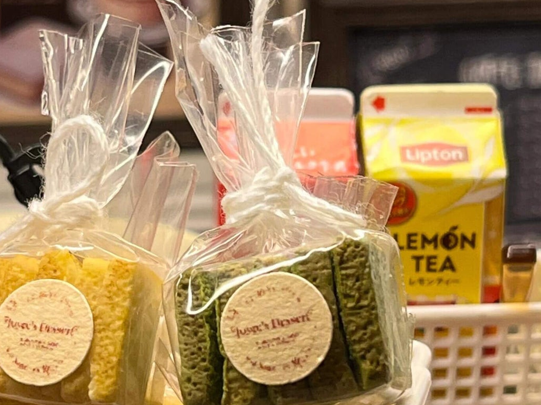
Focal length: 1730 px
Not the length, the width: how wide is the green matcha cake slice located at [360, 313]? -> Roughly 0.3 cm
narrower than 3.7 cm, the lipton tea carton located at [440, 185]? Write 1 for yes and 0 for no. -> 1
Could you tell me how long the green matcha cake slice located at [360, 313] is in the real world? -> Roughly 1.3 cm
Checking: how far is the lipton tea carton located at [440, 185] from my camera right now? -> Roughly 18.6 cm
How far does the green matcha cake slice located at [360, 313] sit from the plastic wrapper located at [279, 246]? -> Roughly 1.2 cm
